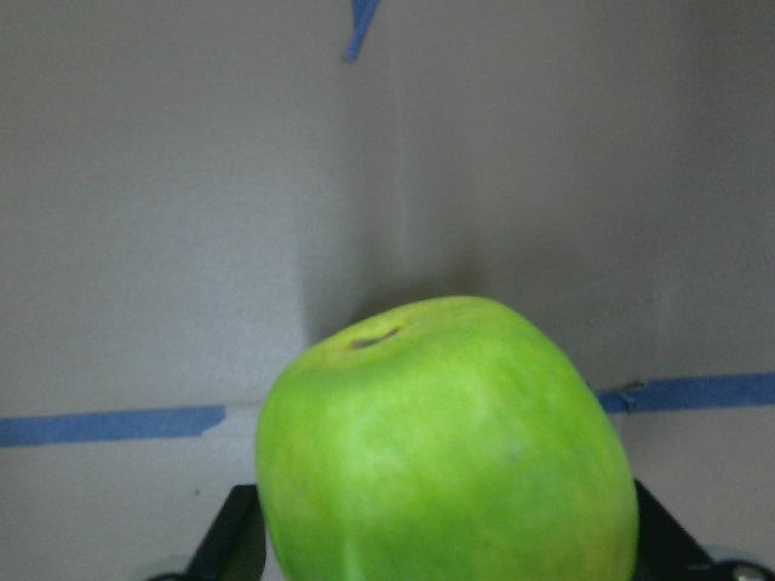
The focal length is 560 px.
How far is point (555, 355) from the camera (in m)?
0.146
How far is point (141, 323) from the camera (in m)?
0.171
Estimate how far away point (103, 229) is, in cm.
16.5
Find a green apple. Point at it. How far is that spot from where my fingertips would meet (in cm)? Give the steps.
Where the fingertips would meet: pixel (432, 497), depth ~ 16.0 cm
Green apple: pixel (434, 444), depth ~ 12.4 cm
Forward = object depth - fingertip depth = 12.4 - 16.0 = -3.6 cm
Right of the fingertips ~ -0.2 cm
Down from the fingertips ~ -2.5 cm
Distance = sqrt(forward**2 + right**2 + down**2) = sqrt((-3.6)**2 + (-0.2)**2 + (-2.5)**2) = 4.4 cm
